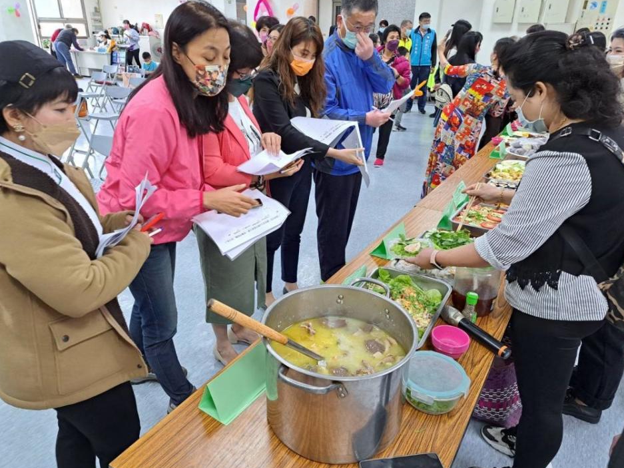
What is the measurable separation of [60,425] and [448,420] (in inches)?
39.2

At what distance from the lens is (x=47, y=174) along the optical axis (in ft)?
2.79

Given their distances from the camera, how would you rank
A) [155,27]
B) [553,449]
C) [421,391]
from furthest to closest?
[155,27] > [553,449] > [421,391]

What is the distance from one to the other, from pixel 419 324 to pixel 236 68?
112 centimetres

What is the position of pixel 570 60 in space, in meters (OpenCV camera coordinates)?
(0.59, -0.40, 0.95)

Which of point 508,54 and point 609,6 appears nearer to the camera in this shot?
point 508,54

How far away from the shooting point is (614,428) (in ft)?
5.80

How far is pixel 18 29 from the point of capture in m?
6.34

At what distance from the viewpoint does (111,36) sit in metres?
12.9

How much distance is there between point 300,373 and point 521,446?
884mm

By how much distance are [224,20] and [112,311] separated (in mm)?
960

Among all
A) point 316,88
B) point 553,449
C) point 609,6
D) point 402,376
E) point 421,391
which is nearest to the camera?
point 402,376

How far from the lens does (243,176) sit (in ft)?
5.07

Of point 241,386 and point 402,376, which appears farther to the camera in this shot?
point 241,386

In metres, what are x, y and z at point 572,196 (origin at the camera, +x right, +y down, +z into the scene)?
(0.57, -0.08, 0.91)

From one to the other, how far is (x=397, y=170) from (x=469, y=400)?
4259mm

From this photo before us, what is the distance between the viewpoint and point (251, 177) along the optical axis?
1580 mm

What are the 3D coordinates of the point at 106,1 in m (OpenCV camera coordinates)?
(-7.37, -8.32, 14.84)

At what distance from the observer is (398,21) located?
33.2ft

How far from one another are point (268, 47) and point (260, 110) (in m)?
1.91

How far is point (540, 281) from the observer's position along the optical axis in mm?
1025

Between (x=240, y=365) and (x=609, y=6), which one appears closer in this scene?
(x=240, y=365)

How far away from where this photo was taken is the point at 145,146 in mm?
1190
